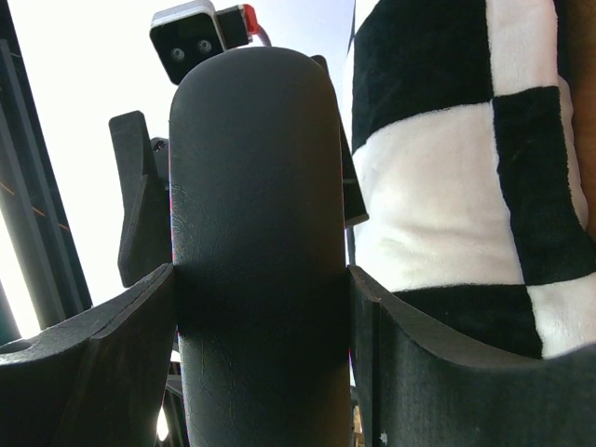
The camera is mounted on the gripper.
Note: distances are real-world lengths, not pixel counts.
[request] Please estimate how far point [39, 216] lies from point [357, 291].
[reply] 3.031 m
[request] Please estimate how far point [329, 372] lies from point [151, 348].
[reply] 0.055 m
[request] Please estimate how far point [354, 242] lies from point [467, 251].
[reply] 0.130 m
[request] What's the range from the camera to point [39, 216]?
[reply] 2.593 m
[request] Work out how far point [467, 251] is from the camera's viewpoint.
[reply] 0.293 m
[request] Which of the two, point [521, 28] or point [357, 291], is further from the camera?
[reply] point [521, 28]
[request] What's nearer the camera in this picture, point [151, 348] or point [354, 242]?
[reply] point [151, 348]
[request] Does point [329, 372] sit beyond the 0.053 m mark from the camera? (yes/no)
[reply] yes
